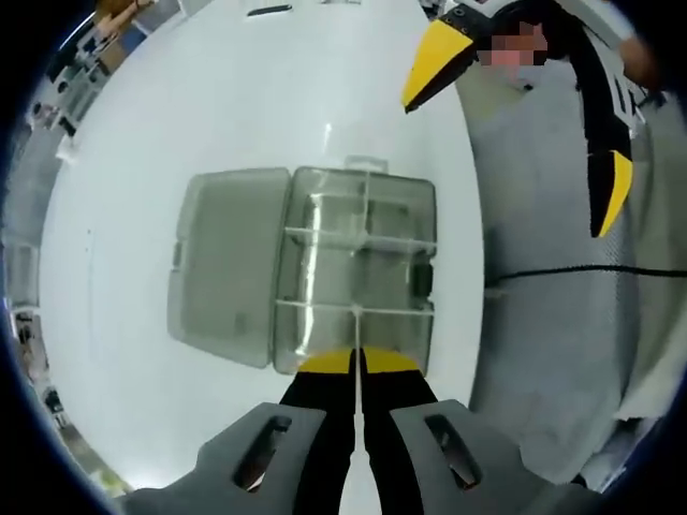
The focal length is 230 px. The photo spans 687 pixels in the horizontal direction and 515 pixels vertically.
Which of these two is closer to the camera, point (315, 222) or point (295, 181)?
point (295, 181)

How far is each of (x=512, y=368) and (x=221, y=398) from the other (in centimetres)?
32.0

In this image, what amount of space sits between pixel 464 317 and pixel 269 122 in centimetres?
30.6

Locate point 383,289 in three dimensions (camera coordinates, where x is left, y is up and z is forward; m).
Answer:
(-0.027, -0.035, 0.205)

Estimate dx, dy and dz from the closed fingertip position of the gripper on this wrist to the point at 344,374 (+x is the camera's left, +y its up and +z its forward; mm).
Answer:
(1, 1, -44)

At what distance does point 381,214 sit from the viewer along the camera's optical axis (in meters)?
0.22

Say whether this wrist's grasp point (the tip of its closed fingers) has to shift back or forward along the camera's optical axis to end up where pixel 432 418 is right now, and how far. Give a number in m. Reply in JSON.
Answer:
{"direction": "back", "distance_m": 0.073}

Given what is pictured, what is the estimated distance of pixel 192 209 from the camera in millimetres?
186

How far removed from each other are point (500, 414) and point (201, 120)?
0.53 m

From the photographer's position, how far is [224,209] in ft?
0.63

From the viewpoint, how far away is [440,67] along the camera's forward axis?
0.07 metres

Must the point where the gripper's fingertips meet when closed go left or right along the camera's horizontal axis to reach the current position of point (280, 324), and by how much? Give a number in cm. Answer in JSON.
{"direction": "left", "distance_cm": 5.4}

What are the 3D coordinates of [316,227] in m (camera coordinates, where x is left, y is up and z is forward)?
(0.035, 0.021, 0.210)

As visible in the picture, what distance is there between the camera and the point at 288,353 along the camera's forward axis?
0.16 metres

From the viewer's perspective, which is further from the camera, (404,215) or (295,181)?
(404,215)

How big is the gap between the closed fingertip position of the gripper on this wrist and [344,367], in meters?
0.04

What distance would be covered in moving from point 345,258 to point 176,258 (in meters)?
0.17

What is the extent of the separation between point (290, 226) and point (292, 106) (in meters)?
0.17

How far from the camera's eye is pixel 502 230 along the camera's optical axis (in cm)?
22.6

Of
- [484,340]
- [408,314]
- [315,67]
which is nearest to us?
[408,314]

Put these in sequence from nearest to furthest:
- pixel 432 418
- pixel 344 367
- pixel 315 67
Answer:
1. pixel 432 418
2. pixel 344 367
3. pixel 315 67

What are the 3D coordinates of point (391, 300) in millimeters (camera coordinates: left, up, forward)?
(-34, -46, 204)

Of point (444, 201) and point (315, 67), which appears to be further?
point (315, 67)

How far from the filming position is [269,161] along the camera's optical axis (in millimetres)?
220

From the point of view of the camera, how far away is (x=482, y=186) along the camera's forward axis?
250 millimetres

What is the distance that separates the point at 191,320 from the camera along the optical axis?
0.17m

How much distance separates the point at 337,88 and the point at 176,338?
34.2cm
